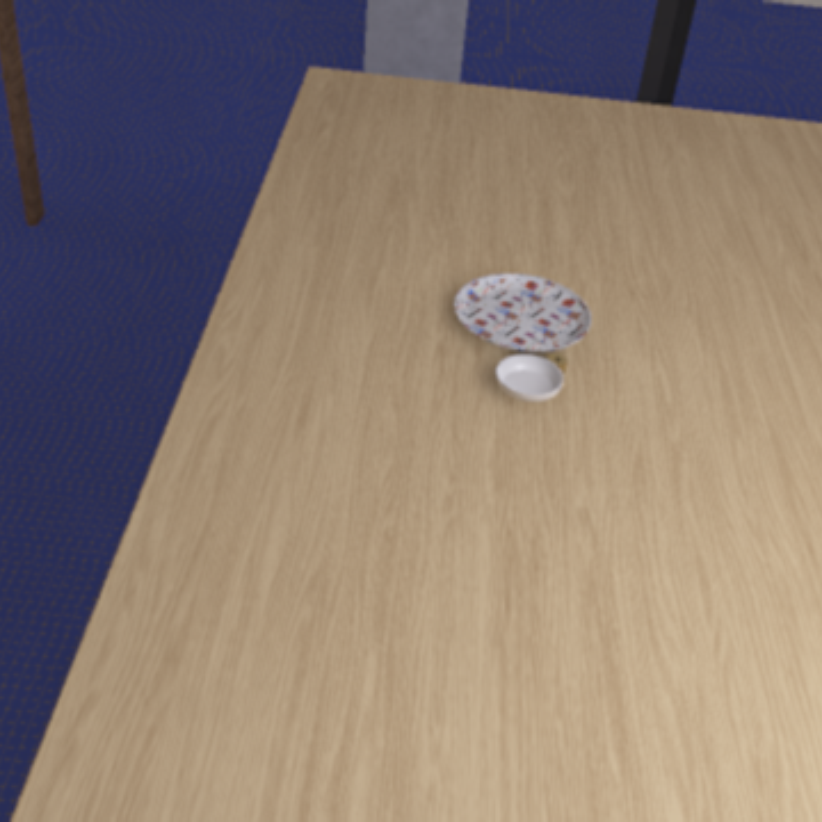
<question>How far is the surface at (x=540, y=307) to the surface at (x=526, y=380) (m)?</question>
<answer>0.157 m</answer>
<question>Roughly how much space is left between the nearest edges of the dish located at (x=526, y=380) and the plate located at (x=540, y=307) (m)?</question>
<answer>0.019 m</answer>
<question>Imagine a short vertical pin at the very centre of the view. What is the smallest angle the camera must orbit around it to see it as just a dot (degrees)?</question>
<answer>52 deg</answer>
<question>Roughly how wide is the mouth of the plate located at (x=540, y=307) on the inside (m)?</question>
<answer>0.161 m</answer>
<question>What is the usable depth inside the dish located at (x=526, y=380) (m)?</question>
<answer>0.015 m</answer>
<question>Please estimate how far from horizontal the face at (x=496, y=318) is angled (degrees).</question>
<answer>0 deg</answer>
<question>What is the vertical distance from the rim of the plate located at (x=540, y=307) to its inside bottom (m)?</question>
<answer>0.012 m</answer>
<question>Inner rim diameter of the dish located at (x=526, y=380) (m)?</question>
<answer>0.071 m</answer>
